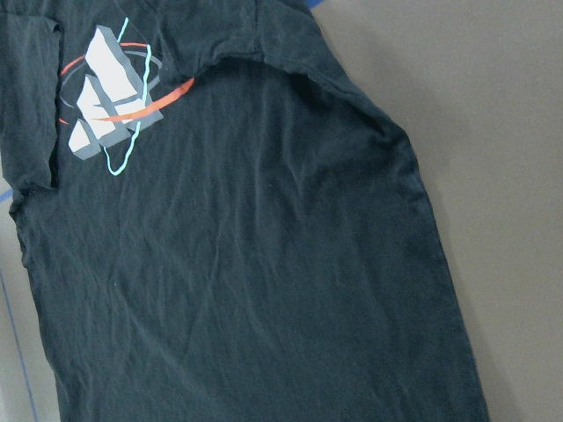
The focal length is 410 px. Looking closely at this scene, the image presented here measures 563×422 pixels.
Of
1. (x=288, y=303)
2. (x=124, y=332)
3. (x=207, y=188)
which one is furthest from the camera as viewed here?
(x=124, y=332)

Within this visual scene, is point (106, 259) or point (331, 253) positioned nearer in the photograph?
point (331, 253)

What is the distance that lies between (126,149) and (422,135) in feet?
0.92

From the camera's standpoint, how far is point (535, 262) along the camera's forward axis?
20.3 cm

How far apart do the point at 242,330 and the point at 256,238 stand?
0.08m

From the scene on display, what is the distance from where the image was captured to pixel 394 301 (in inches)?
9.64

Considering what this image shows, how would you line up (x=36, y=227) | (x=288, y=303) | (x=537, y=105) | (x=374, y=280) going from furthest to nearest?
(x=36, y=227), (x=288, y=303), (x=374, y=280), (x=537, y=105)

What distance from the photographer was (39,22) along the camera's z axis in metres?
0.44

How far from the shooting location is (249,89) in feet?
0.94

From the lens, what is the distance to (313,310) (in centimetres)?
28.2

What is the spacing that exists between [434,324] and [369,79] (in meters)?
0.15

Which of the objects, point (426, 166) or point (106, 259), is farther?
point (106, 259)

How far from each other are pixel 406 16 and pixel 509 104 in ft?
0.23

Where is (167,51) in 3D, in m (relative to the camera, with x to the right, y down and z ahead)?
(-0.090, -0.124, 0.317)

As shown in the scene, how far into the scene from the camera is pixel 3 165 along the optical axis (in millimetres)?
514

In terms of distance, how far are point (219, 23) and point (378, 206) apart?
16.7cm

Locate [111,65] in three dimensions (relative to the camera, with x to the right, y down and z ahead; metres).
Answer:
(-0.163, -0.137, 0.386)

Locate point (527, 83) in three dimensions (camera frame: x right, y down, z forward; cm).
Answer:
(11.7, -6.0, 19.3)

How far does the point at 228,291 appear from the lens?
32.9 centimetres

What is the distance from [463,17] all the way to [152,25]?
24.3 centimetres

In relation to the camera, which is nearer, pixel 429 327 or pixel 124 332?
pixel 429 327

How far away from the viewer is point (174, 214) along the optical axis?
0.36m

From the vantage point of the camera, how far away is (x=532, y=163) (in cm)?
19.8
